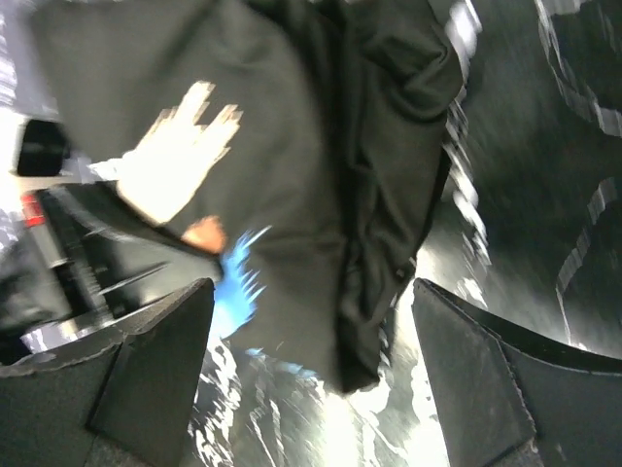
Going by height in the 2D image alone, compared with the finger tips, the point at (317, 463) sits lower.
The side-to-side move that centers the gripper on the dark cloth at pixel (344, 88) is 1.5 cm to the right.
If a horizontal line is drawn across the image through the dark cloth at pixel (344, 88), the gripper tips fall below it.
